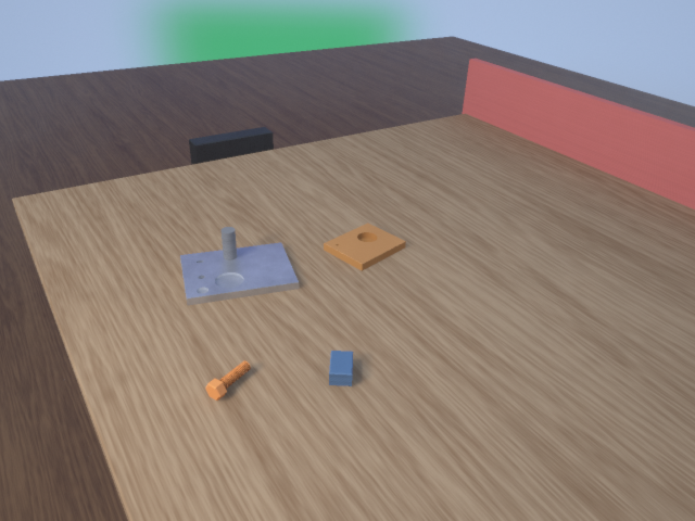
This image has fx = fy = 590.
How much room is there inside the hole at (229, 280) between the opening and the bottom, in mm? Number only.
4
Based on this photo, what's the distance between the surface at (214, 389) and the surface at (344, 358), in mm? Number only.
140
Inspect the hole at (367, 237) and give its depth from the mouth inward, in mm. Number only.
10
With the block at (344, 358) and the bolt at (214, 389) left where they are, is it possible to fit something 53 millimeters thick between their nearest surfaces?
Yes
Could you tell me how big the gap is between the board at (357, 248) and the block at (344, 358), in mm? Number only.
192
